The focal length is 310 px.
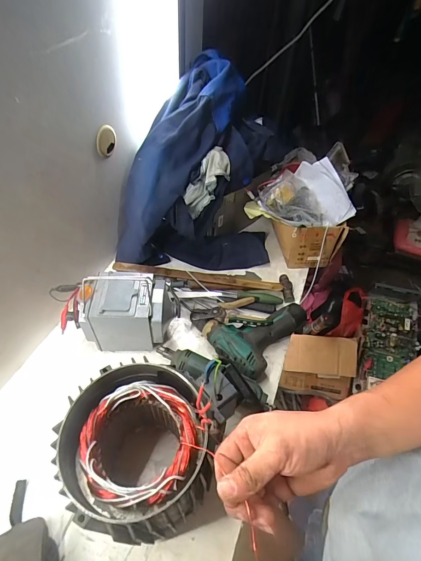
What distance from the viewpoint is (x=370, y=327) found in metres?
1.160

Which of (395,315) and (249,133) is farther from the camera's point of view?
(395,315)

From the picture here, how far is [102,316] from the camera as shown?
530 mm

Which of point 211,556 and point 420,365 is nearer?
point 420,365

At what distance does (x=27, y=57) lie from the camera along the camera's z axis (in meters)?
0.429

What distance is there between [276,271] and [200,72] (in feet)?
1.549

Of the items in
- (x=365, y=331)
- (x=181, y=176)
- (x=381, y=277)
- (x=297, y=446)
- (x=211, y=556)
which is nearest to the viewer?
(x=297, y=446)

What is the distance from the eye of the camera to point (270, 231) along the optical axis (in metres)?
0.875

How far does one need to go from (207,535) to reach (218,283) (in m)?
0.458

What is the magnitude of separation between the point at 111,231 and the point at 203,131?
12.12 inches

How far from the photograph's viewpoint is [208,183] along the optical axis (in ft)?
2.105

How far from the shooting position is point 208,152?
64.7cm

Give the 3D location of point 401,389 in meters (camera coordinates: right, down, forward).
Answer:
(0.189, 0.108, 0.308)

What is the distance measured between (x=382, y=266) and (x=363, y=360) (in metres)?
0.975

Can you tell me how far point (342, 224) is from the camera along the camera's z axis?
0.738 metres

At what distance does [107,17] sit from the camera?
532 mm

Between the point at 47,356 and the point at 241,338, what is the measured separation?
38.7 cm

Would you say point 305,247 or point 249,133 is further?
point 305,247

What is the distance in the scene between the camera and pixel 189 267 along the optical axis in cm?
79.4

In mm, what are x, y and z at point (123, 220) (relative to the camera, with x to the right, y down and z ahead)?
(-216, -149, 777)

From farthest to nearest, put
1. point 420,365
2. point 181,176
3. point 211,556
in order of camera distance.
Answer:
1. point 181,176
2. point 211,556
3. point 420,365

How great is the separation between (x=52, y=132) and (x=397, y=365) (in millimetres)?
1205

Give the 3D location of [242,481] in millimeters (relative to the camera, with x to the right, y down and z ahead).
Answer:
(26, 166, 258)
